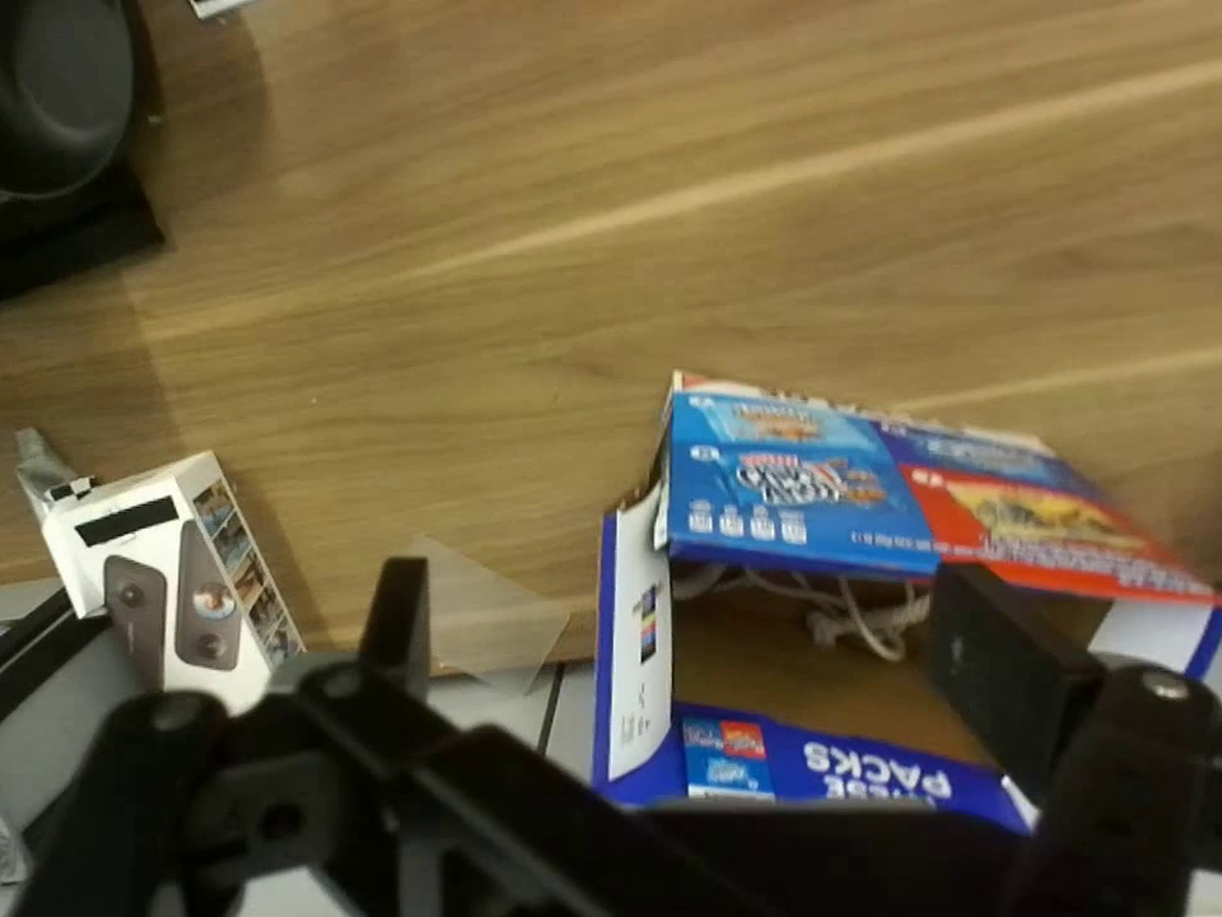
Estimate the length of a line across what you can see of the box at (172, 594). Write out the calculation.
Physical size ≈ 12.3 cm
Endpoints: (115, 622), (261, 553)
Apparent size = √((261 - 115)² + (622 - 553)²) = 161 px
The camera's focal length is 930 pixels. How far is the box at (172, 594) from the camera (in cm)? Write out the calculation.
Depth = focal length × physical size / apparent size = 930 × 12.3 / 161 = 71.0 cm
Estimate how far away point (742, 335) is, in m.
0.617
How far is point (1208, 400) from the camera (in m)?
0.578
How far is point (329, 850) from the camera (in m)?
0.115
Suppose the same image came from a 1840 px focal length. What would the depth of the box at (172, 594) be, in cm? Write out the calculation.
Depth = focal length × physical size / apparent size = 1840 × 12.3 / 161 = 140.6 cm
